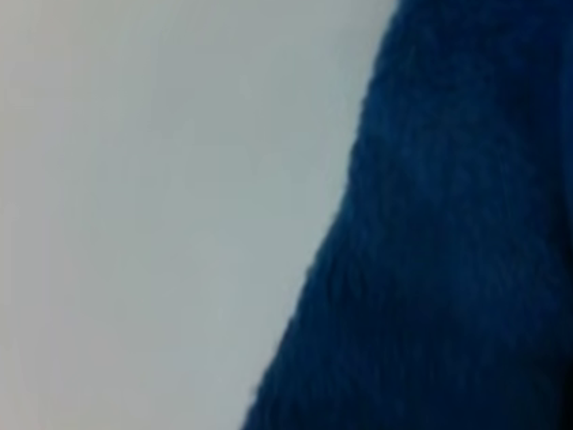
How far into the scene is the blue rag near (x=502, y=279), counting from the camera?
0.12 m
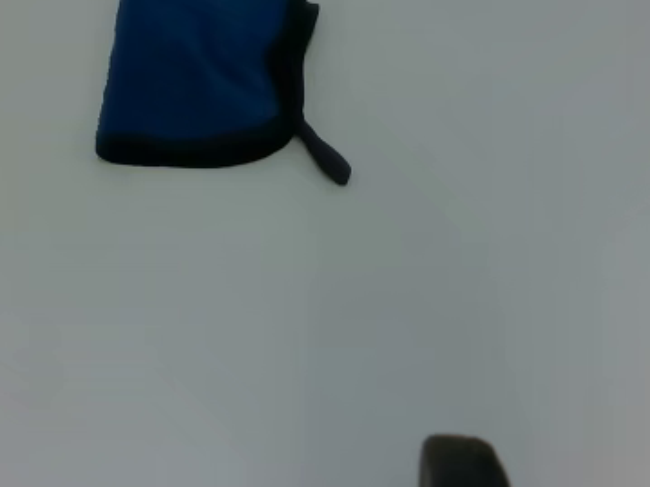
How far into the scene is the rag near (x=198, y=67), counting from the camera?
0.58 m
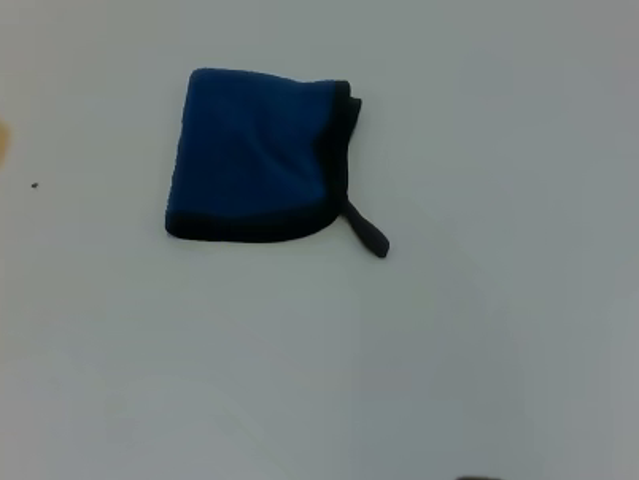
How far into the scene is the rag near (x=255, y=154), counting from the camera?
0.59 m
